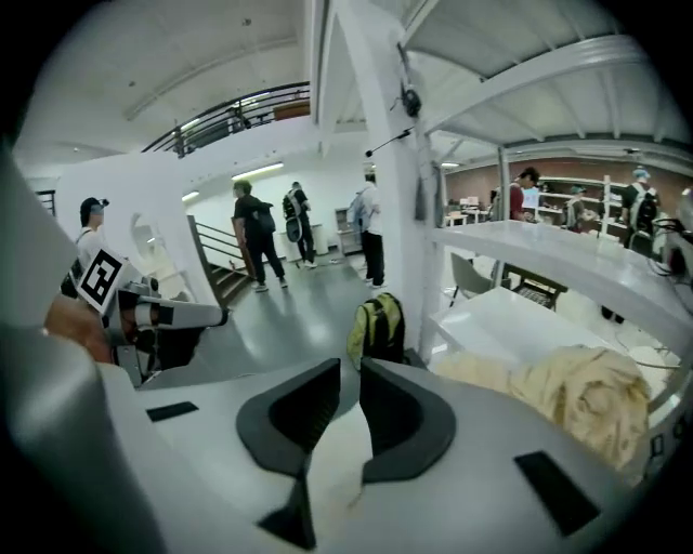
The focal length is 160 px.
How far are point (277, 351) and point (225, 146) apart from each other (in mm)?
3539

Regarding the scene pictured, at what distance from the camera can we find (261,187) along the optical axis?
3.505m

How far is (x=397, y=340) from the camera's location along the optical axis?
2.645 ft

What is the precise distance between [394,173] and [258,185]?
4.232 m

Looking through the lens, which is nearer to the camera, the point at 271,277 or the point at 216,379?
the point at 216,379

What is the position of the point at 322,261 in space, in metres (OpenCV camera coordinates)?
(-0.532, -0.395, 3.397)

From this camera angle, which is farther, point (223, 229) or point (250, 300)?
point (223, 229)

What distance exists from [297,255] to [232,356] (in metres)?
2.944

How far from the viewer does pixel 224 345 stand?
1259 millimetres

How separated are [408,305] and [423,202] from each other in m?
0.492

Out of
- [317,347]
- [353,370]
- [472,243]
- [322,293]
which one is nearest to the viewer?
[472,243]

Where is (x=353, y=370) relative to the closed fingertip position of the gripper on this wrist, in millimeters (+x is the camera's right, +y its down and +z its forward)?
(42, 476, 781)

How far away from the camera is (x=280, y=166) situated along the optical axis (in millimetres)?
3028

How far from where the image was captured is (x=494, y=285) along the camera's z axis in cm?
85.9

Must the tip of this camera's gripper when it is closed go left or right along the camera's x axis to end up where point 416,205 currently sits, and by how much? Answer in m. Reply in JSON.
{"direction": "right", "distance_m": 0.293}

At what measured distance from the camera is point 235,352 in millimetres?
1169

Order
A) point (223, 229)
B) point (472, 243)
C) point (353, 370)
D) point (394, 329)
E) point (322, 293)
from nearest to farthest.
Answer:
point (472, 243) → point (394, 329) → point (353, 370) → point (322, 293) → point (223, 229)

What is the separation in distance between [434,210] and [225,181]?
4822mm

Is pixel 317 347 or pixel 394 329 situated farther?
pixel 317 347

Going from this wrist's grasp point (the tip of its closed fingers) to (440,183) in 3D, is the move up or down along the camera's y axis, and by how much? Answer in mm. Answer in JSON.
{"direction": "up", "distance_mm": 433}

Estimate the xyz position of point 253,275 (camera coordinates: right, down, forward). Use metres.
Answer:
(-1.833, -0.094, 2.963)

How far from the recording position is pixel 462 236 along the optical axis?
456 millimetres

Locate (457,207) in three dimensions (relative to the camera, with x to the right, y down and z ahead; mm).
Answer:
(3057, -2033, 3851)

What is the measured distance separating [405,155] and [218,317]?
76.7 centimetres

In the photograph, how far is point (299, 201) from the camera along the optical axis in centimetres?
270.3

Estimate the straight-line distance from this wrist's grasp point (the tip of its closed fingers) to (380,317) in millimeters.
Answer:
683

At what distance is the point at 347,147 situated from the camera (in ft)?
11.545
